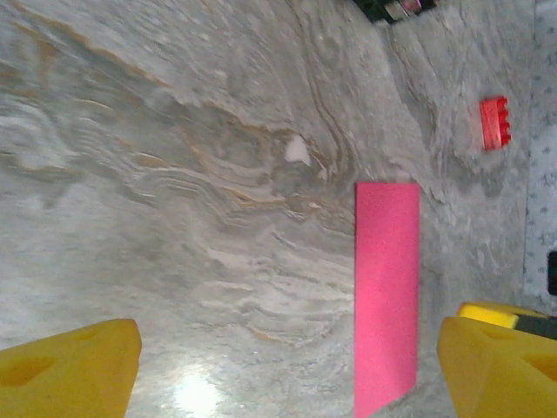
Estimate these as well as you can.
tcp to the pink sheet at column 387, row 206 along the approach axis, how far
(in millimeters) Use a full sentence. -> Projected onto the approach axis, the distance from the fingertips to the pink sheet at column 387, row 206 comes to 192 millimeters.
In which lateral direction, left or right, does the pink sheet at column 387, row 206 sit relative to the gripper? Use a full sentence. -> The side of the gripper that the pink sheet at column 387, row 206 is on is the right.
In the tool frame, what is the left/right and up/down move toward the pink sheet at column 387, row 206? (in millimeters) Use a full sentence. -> The sideways and vertical offset from the gripper's axis to the pink sheet at column 387, row 206 is 85 millimeters right and 50 millimeters down.
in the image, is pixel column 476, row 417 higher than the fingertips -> No.
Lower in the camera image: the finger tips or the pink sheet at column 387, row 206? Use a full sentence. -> In the camera image, the finger tips appear lower than the pink sheet at column 387, row 206.
